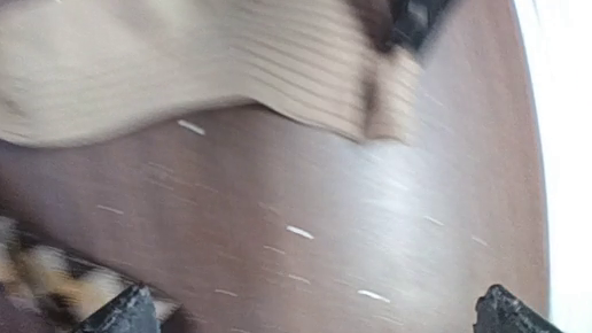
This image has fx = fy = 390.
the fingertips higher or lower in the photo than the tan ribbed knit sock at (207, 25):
lower
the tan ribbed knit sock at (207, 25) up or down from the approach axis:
up
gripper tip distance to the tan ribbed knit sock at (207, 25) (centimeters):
14.2
